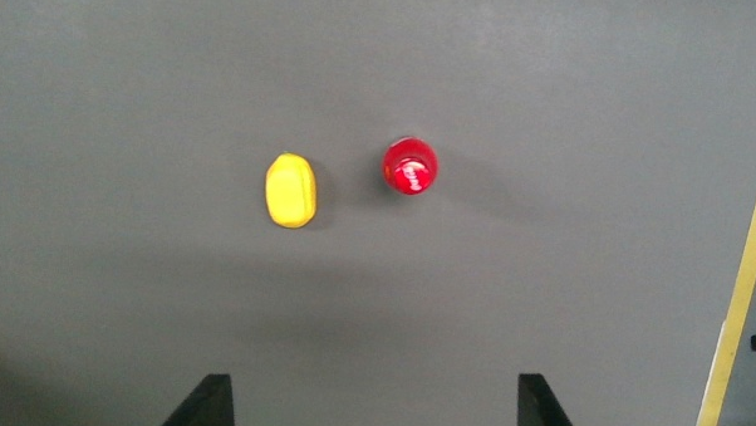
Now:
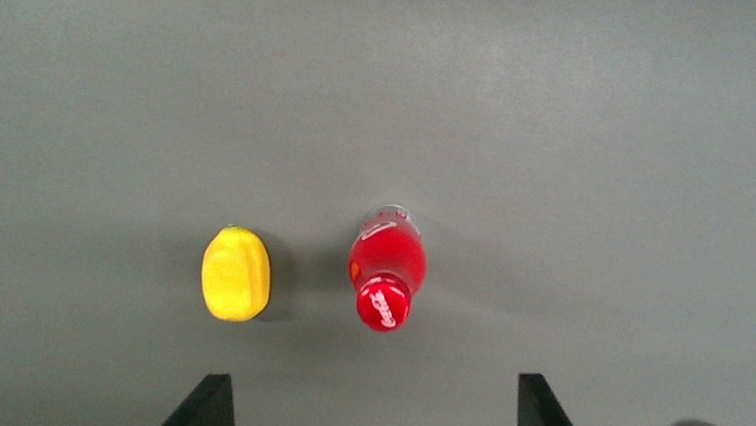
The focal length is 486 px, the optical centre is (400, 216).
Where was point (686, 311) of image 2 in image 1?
[640, 213]
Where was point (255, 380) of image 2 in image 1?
[305, 277]
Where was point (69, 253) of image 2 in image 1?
[160, 180]
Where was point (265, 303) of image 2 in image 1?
[313, 213]
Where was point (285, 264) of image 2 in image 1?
[327, 184]
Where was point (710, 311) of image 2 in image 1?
[659, 213]
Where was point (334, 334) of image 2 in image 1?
[366, 239]
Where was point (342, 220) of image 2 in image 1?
[370, 148]
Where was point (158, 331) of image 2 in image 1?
[230, 240]
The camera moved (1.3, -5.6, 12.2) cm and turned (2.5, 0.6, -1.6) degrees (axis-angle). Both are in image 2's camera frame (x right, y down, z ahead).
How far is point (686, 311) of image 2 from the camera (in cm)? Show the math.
Match in image 1: (640, 213)
Lens distortion: small
Without the rotation = (640, 213) rotated by (-2.5, -0.6, 1.6) degrees = (634, 241)
Parallax in y = 241 - 311 = -70 px
Pixels from centre = 241 - 216 = 25 px
Depth = (focal length * move down - pixels from centre * move ahead) / parallax = (486 * (-5.6) - 25 * 12.2) / (-70) = (-2721.6 - 305) / (-70) = -3026.6 / (-70) = 43.2 cm
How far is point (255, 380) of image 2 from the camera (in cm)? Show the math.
Match in image 1: (305, 277)
Lens distortion: small
Without the rotation = (305, 277) rotated by (-2.5, -0.6, 1.6) degrees = (297, 296)
Parallax in y = 296 - 380 = -84 px
Pixels from centre = 296 - 216 = 80 px
Depth = (focal length * move down - pixels from centre * move ahead) / parallax = (486 * (-5.6) - 80 * 12.2) / (-84) = (-2721.6 - 976) / (-84) = -3697.6 / (-84) = 44.0 cm
